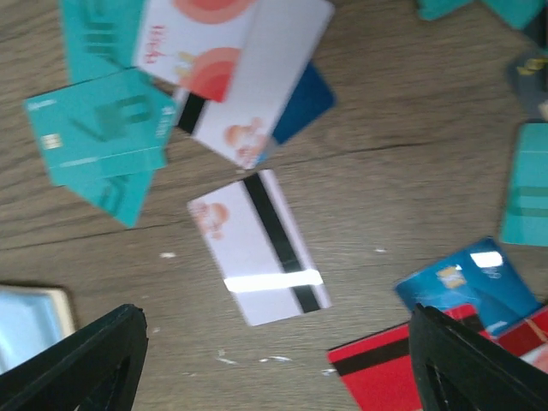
If the photo is cropped starting at the upper edge, would the striped card at (x=261, y=248) be removed before the teal card at (x=98, y=128)?
A. yes B. no
B
Ranking the objects by how close they appear to the image's bottom edge, closest first, does the teal card at (x=98, y=128) rank above the striped card at (x=261, y=248)?
A. yes B. no
B
Suppose the robot spins its wrist half a turn around the camera's viewing axis. Would the striped card at (x=261, y=248) then appear left or right of the teal card at (x=98, y=128)?
A. right B. left
B
Printed on a clear overhead transparency and flipped over, which side of the blue card at (x=462, y=278) would the striped card at (x=261, y=248) show up on, right or left?
A. right B. left
A
In a swap of the blue card at (x=462, y=278) and the teal card at (x=98, y=128), is the teal card at (x=98, y=128)'s trip across the image toward the right or left?
A. left B. right
B
